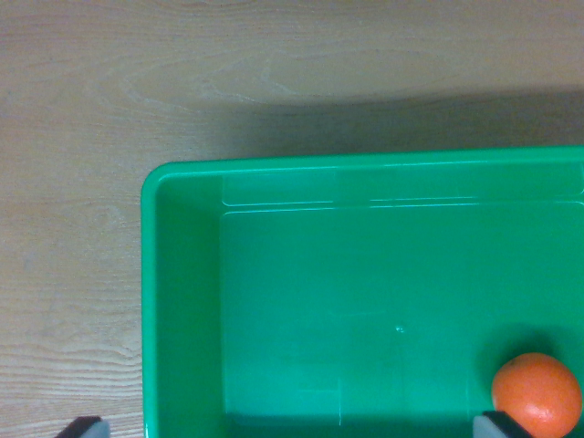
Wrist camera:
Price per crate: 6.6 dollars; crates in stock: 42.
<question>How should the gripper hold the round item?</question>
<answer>Gently, to avoid bruising it.</answer>
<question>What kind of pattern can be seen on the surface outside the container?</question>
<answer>It has a wood-grain pattern with fine, wavy lines.</answer>
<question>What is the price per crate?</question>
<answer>The price per crate is 6.6 dollars.</answer>
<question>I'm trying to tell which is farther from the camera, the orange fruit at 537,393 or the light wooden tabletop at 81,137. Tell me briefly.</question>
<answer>The more distant is the light wooden tabletop.</answer>
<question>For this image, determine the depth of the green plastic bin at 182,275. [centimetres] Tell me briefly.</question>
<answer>The camera is 45.5 cm from the green plastic bin at 182,275.</answer>
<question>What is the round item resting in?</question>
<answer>It is resting in a green plastic bin.</answer>
